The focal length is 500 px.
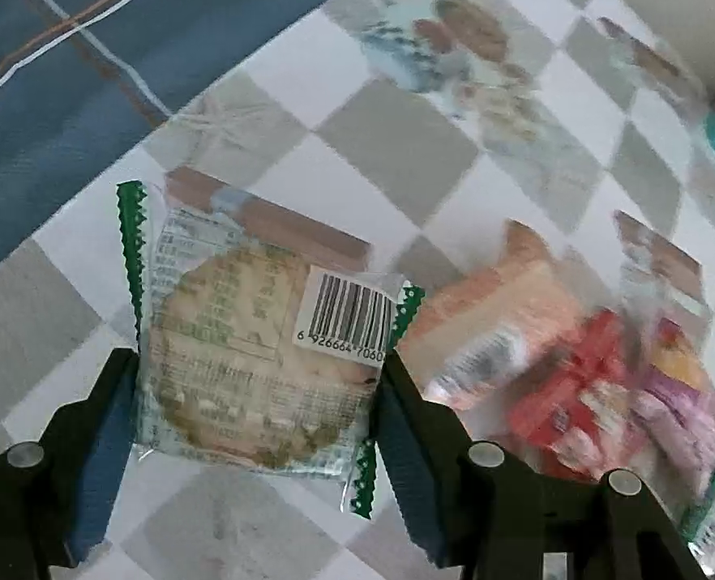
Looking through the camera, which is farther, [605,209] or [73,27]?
[605,209]

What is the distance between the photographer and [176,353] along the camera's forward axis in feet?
0.308

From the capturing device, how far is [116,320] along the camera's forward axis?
0.580 feet

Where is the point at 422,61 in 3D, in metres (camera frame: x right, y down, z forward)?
(0.039, -0.120, 0.247)

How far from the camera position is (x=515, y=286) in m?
0.189

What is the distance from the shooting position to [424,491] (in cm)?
8.0

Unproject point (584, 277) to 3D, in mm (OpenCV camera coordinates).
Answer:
(123, -4, 248)

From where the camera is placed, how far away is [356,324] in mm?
108

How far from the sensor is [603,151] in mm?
275

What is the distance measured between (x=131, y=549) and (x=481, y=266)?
0.193m

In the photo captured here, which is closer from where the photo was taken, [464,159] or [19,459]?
[19,459]

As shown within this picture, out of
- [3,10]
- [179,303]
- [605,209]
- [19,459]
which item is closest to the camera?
[19,459]

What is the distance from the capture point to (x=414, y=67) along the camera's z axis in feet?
0.803

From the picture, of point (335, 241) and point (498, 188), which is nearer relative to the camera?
point (335, 241)

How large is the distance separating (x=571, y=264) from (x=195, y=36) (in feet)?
0.738

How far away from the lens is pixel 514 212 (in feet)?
0.795

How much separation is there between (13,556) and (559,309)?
195 millimetres

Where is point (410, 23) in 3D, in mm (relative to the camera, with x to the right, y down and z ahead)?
(36, -147, 252)

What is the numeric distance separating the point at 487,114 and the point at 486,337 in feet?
0.436

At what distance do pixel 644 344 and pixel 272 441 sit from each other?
0.711 feet

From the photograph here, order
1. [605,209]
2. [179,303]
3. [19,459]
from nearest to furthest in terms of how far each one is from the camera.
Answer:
[19,459]
[179,303]
[605,209]

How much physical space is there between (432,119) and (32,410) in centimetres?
22.6

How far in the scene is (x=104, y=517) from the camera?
72 millimetres
